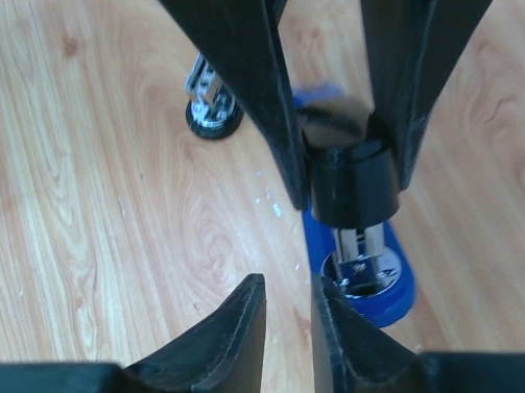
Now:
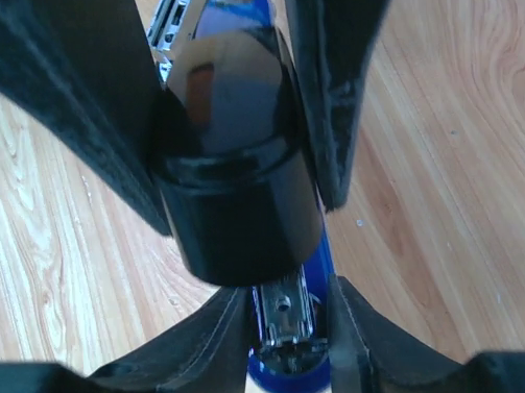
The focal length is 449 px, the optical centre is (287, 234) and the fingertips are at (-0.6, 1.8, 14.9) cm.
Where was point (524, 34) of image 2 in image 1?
[490, 93]
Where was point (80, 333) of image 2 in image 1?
[111, 334]
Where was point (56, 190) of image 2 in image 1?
[94, 208]
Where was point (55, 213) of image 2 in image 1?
[92, 228]
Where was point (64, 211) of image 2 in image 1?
[100, 226]
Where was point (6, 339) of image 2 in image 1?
[41, 340]
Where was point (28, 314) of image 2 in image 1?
[62, 317]
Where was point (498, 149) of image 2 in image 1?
[472, 182]
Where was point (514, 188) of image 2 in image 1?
[485, 213]
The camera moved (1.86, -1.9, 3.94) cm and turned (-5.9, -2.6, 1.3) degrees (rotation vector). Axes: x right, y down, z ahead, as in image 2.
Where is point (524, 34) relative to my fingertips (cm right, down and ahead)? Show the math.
Same point in image 1: (490, 93)
Lens distortion: small
With the camera's turn undone = (490, 93) rotated by (5.9, 2.6, -1.3) degrees = (520, 31)
Disparity in x = 520 - 524 = -4 px, too small to triangulate
Estimated depth ≈ 22.3 cm
Right of the camera = (x - centre x) * depth / focal length = (524 - 287) * 22.3 / 449 = 11.8 cm
Down from the camera = (y - centre y) * depth / focal length = (34 - 234) * 22.3 / 449 = -9.9 cm
Offset = (right, down, depth) - fingertips = (11.8, -9.9, 22.3) - (-0.6, 1.8, 14.9) = (12.4, -11.7, 7.4) cm
Between the fingers? no
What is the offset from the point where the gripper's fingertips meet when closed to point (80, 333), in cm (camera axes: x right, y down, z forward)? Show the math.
Same point in image 1: (111, 334)
Lens distortion: small
With the camera's turn undone = (111, 334) rotated by (5.9, 2.6, -1.3) degrees = (139, 289)
Disparity in x = 139 - 80 = 59 px
Pixels from centre = 139 - 287 = -148 px
Depth = (focal length * move right - pixels from centre * move ahead) / disparity = (449 * 1.86 - (-148) * 3.94) / 59 = (835.14 - (-583.12)) / 59 = 1418.26 / 59 = 24.0 cm
Right of the camera = (x - centre x) * depth / focal length = (80 - 287) * 24.0 / 449 = -11.1 cm
Down from the camera = (y - centre y) * depth / focal length = (333 - 234) * 24.0 / 449 = 5.3 cm
Offset = (right, down, depth) - fingertips = (-11.1, 5.3, 24.0) - (-0.6, 1.8, 14.9) = (-10.5, 3.5, 9.1) cm
Between the fingers? no
